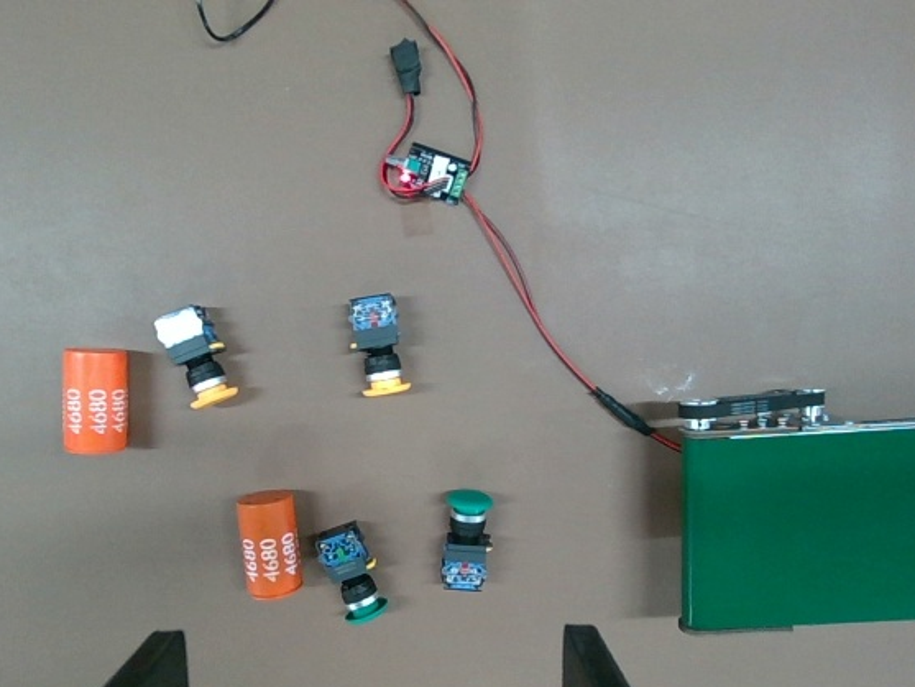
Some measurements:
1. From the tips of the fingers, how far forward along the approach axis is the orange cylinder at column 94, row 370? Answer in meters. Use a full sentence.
The remaining forward travel before the fingers are even with the orange cylinder at column 94, row 370 is 0.332 m.
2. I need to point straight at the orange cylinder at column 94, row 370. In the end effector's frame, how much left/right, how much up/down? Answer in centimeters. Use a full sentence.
To center the orange cylinder at column 94, row 370 on the tool axis, the gripper moves 24.1 cm left and 5.7 cm up.
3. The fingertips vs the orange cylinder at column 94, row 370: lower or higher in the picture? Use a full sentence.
The fingertips are lower in the picture.
